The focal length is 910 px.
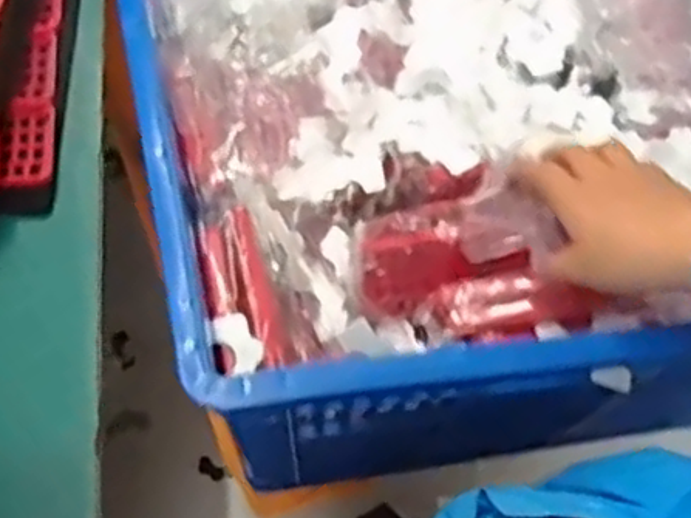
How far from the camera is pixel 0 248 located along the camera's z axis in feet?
2.053

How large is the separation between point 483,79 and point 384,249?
150 millimetres

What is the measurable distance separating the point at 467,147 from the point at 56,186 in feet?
0.987

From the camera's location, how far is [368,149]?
69.2 cm

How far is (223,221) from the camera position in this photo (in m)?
0.644

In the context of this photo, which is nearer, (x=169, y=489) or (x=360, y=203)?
(x=360, y=203)

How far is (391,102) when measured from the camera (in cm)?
70.2

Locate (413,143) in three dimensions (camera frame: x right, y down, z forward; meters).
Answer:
(0.050, -0.087, 0.689)

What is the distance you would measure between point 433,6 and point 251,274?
0.850ft

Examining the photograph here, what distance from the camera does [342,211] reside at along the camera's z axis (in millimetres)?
703

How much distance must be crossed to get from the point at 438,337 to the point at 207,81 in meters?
0.265

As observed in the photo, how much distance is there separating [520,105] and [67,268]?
35.2 cm

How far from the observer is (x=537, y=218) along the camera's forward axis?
0.651 metres

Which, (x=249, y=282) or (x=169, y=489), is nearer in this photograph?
(x=249, y=282)

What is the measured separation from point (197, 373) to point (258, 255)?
0.136 meters

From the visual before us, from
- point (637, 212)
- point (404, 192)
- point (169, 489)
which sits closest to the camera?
point (637, 212)

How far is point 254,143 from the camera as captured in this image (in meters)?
0.703

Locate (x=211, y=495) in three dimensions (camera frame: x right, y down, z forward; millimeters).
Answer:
(-187, 324, 1260)

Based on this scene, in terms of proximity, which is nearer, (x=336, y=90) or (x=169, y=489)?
(x=336, y=90)

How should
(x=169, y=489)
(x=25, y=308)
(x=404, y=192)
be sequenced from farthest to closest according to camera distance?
(x=169, y=489)
(x=404, y=192)
(x=25, y=308)

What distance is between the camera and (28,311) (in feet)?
2.047

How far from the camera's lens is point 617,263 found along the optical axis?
1.805 feet

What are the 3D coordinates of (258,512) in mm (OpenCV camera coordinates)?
(-123, 352, 1286)
